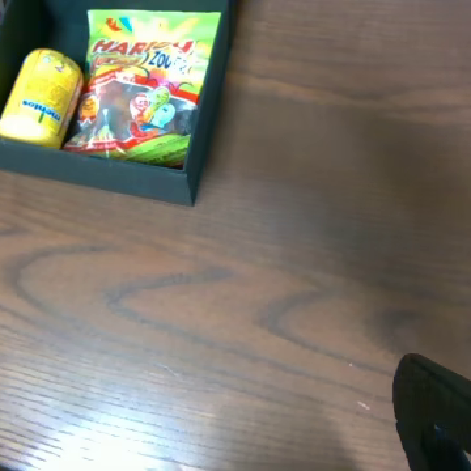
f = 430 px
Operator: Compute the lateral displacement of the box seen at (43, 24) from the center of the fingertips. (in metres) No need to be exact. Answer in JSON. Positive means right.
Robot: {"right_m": -0.14}
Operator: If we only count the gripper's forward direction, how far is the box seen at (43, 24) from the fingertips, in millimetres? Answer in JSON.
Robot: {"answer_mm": 412}
